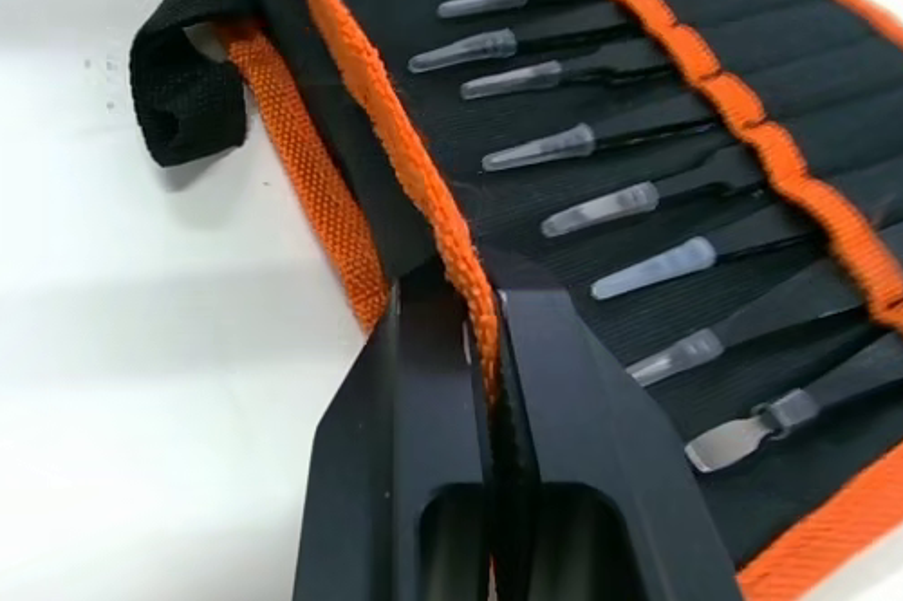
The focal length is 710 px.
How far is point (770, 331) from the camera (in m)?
0.125
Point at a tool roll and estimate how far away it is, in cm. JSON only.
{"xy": [522, 29], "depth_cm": 16.0}
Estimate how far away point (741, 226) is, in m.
0.136
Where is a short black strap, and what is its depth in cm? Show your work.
Pixel: (185, 92)
Edge pixels: (130, 68), (235, 68)
Size in the image = 235 − 130 = 105 px
Physical size ≈ 2.0 cm
Distance = focal length × physical size ÷ size in the image = 710 × 2.0 ÷ 105 = 13.5 cm
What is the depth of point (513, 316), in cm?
7.4
